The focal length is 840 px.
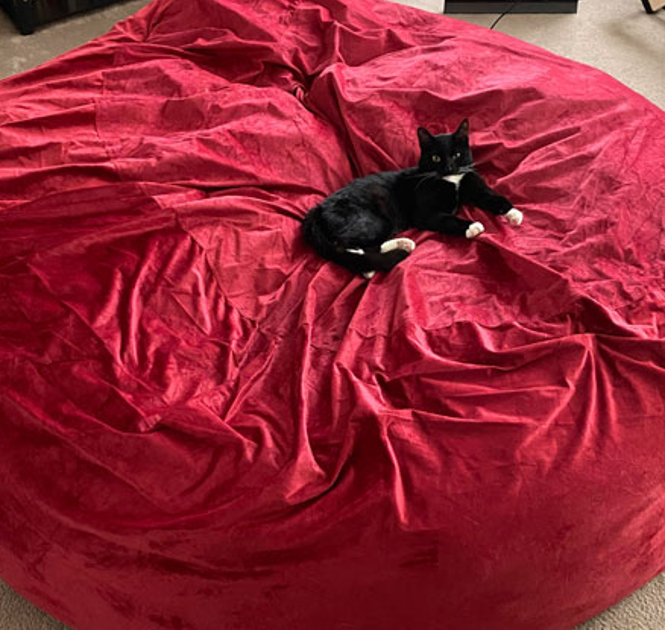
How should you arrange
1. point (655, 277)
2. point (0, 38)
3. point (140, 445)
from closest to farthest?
1. point (140, 445)
2. point (655, 277)
3. point (0, 38)

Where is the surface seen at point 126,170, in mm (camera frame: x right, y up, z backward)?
(-381, 267, -1534)

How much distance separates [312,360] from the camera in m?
1.31

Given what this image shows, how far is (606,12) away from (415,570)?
2.26m

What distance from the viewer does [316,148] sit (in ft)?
5.45

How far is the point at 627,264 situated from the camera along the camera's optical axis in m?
1.44

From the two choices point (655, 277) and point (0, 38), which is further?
point (0, 38)

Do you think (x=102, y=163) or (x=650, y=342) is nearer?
(x=650, y=342)

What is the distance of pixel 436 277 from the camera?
146 cm

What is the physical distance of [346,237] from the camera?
146cm

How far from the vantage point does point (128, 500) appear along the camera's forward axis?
1.15m

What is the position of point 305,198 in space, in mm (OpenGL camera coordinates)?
(-52, 226, -1614)

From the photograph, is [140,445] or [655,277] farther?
[655,277]

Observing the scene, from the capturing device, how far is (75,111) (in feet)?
5.45

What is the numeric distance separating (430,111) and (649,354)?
725 millimetres

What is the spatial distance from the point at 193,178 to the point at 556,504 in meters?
0.87

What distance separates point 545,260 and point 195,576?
0.79 m

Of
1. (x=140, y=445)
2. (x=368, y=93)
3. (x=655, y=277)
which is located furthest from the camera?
(x=368, y=93)

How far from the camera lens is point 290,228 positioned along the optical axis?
5.04 feet

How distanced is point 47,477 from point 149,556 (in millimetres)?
194

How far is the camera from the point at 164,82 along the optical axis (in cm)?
177

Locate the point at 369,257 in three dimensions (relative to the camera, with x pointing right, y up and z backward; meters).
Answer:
(0.06, 0.10, -1.46)

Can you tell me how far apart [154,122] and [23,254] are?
0.43m
